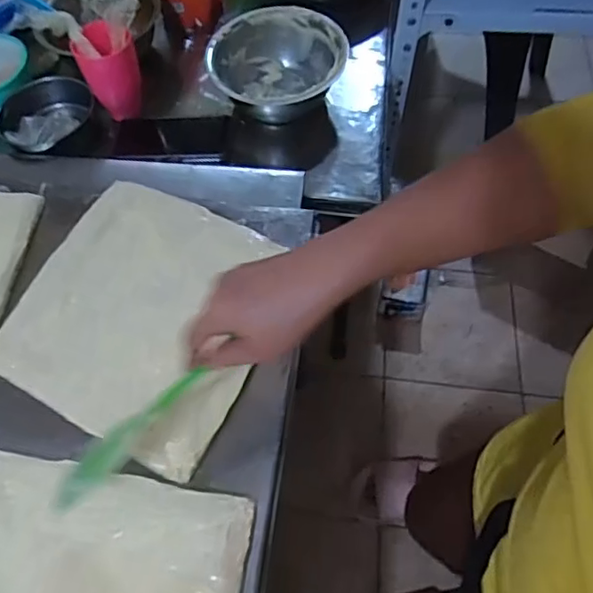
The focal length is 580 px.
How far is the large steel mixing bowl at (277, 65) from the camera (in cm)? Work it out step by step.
Edge pixels: (204, 57), (349, 57)
Actual span ≈ 20.9 cm
Span in pixels = 349 - 204 = 145 px
Depth = focal length * actual span / span in pixels = 580 * 20.9 / 145 = 83.6 cm
